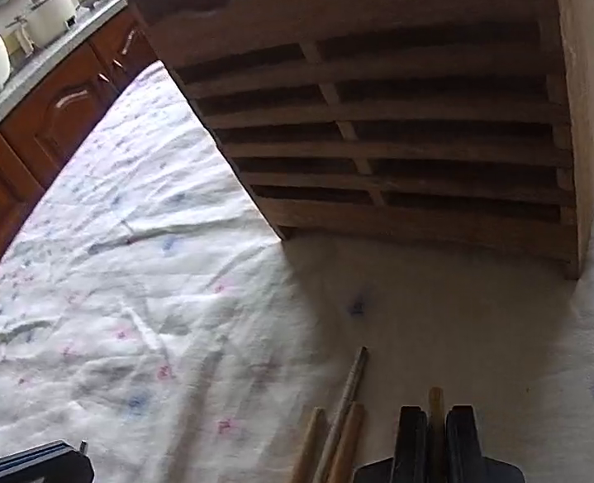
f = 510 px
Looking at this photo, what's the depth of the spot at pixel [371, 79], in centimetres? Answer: 14.4 centimetres.
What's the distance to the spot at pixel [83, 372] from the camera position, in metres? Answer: 0.245 metres.
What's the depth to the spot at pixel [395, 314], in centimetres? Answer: 18.1 centimetres.
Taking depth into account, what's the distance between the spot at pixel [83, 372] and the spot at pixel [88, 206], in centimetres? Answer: 17.8 centimetres.
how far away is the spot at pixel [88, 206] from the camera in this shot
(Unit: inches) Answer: 15.2 inches.
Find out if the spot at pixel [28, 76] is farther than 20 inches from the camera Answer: Yes.
